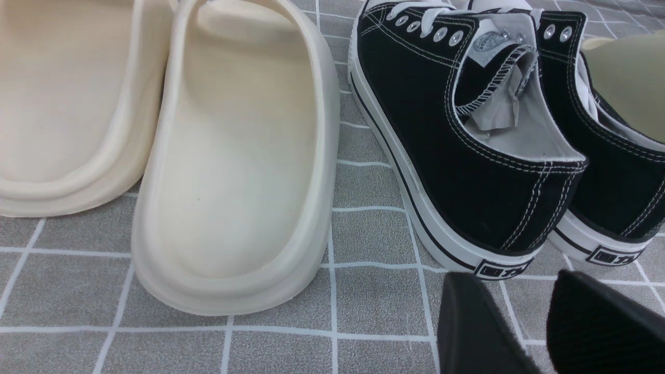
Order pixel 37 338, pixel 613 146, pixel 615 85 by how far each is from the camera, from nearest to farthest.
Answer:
pixel 37 338 → pixel 613 146 → pixel 615 85

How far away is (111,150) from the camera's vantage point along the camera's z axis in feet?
0.713

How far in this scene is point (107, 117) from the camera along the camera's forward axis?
0.825 feet

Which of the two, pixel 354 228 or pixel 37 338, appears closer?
pixel 37 338

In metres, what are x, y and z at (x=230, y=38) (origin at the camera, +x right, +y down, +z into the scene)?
(-0.067, -0.101, 0.306)

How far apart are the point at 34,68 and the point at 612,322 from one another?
0.304 meters

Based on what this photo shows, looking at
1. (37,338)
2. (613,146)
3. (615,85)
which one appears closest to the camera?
(37,338)

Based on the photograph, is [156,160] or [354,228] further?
[354,228]

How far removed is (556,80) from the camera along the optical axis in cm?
23.6

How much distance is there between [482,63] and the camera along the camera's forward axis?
25.3cm

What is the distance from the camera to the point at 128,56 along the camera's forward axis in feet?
0.813

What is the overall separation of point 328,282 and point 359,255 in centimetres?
2.6

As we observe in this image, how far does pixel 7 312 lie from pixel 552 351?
19.8cm

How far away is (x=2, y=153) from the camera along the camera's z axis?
0.224 meters

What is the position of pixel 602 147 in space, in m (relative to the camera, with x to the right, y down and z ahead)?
(0.127, -0.022, 0.224)

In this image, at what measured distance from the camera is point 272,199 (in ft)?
0.782

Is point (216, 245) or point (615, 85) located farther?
point (615, 85)

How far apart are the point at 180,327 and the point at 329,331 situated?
0.064m

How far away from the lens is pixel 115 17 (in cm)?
31.3

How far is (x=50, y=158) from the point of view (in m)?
0.229

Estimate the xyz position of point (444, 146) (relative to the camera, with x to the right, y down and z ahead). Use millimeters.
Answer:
(55, -23, 234)

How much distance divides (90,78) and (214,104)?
7.3 centimetres

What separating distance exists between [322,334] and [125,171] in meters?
0.120
